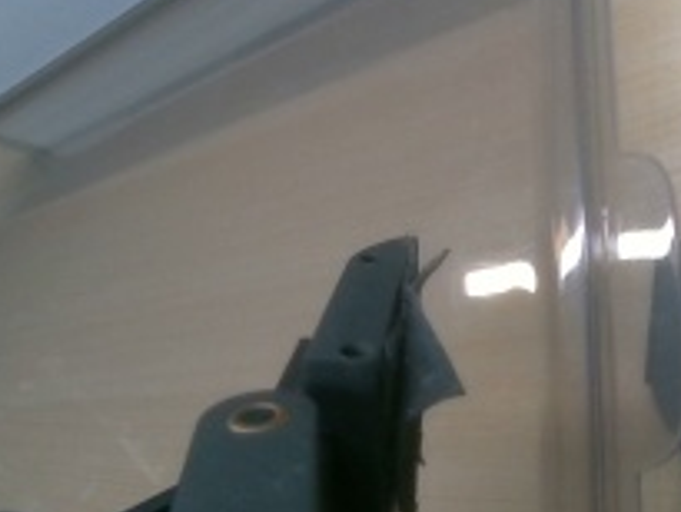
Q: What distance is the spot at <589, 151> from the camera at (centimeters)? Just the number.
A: 13.1
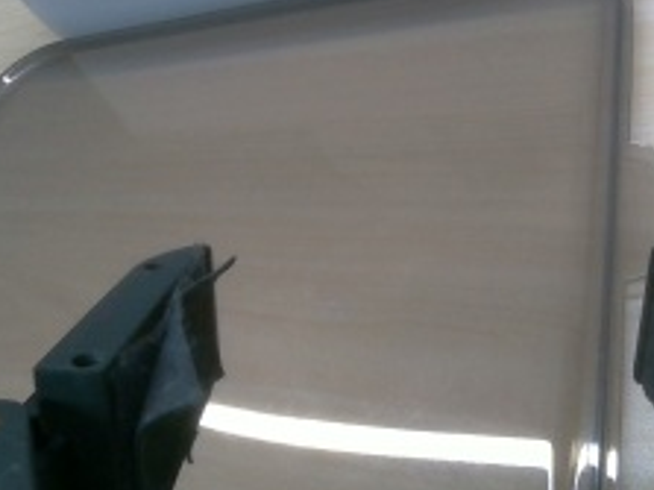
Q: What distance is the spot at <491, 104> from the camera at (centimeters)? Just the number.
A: 20.6
